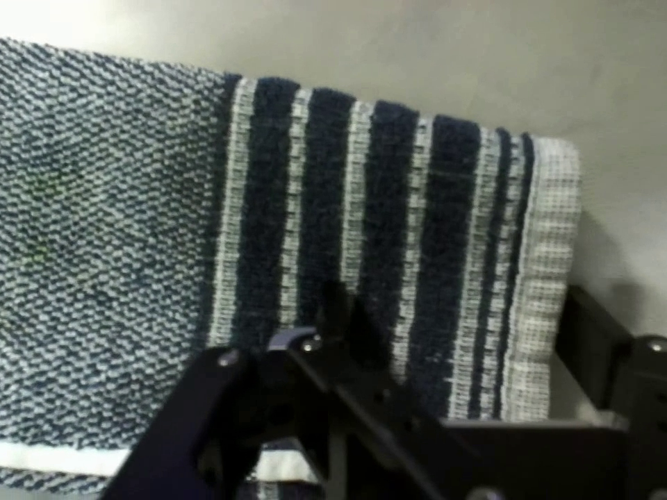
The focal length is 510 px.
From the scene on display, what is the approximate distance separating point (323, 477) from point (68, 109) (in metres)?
0.136

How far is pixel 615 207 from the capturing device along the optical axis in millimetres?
173

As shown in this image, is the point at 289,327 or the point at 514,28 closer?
the point at 289,327

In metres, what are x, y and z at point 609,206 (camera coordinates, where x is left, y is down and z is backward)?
(-0.096, -0.015, -0.173)

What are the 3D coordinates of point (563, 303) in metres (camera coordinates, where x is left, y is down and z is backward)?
(-0.065, 0.015, -0.142)

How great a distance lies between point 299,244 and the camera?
15.3 cm

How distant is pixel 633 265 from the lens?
17.0 cm

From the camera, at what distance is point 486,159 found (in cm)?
14.5

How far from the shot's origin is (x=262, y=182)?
0.510 ft

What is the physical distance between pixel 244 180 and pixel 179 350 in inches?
2.13

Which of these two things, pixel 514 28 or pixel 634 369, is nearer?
pixel 634 369

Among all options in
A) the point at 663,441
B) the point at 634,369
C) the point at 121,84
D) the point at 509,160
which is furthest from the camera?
the point at 121,84

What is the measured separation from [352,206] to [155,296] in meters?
0.065

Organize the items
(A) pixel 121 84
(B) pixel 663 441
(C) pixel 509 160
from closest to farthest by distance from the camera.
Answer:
1. (B) pixel 663 441
2. (C) pixel 509 160
3. (A) pixel 121 84

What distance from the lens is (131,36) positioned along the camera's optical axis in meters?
0.187

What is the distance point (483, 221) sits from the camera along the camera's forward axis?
14.6 centimetres

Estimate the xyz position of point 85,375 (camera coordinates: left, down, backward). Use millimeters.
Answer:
(72, 37, -154)

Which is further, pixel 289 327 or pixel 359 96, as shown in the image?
pixel 359 96

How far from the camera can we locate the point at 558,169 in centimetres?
13.9

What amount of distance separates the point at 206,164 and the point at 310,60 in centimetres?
5.7

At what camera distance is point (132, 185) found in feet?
0.527

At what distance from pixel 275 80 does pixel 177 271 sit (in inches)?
2.61
